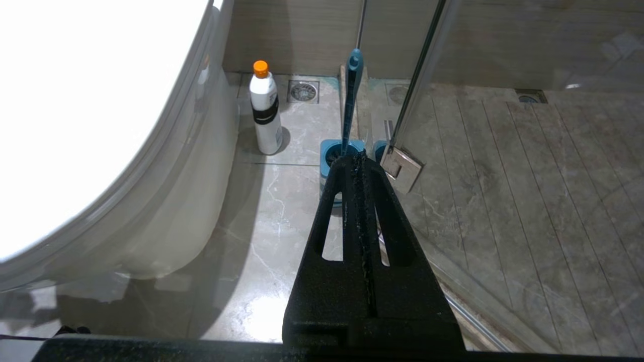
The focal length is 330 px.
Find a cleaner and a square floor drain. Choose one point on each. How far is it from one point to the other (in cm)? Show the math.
Cleaner: pixel (264, 102), depth ≈ 67.7 cm
Square floor drain: pixel (303, 88), depth ≈ 93.3 cm
Difference across the image ≈ 11.9 cm
Depth difference = 93.3 - 67.7 = 25.6 cm
Total distance = sqrt(difference across the image^2 + depth difference^2) = sqrt(11.9^2 + 25.6^2) = 28.2 cm
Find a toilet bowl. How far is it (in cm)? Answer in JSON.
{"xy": [114, 181], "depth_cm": 32.4}
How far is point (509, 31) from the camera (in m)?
0.289
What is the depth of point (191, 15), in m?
0.453
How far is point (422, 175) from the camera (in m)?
0.487
